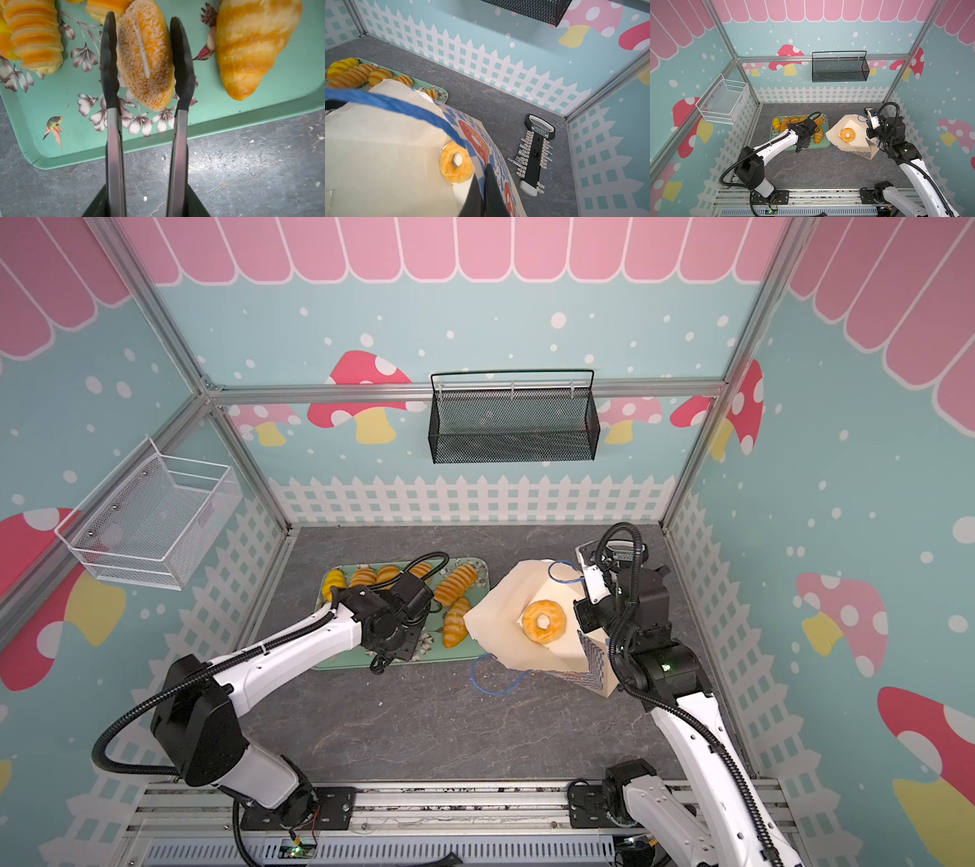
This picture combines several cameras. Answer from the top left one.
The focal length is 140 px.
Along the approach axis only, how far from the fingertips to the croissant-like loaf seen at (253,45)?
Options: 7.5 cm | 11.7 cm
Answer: 7.5 cm
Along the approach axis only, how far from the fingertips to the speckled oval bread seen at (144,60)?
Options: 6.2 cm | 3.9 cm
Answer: 6.2 cm
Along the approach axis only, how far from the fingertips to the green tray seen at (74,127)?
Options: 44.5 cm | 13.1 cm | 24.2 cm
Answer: 13.1 cm
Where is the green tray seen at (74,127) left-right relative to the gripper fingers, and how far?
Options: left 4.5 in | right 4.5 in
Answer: left 4.5 in
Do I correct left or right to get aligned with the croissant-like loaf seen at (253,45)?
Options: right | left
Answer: right
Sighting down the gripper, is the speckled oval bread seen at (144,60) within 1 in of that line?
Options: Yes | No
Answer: No
